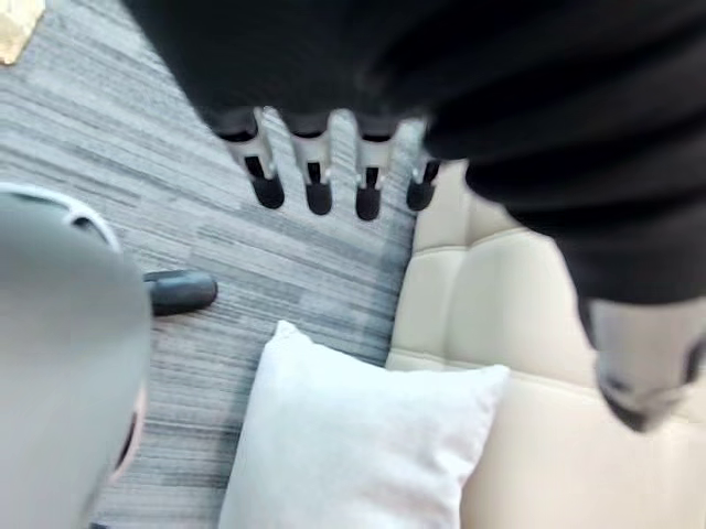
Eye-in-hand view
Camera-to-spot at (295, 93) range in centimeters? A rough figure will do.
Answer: 7 centimeters
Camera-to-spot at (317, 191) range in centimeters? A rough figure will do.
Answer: 17 centimeters
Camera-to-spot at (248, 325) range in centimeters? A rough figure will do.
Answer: 56 centimeters
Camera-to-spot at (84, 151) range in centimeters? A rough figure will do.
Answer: 48 centimeters
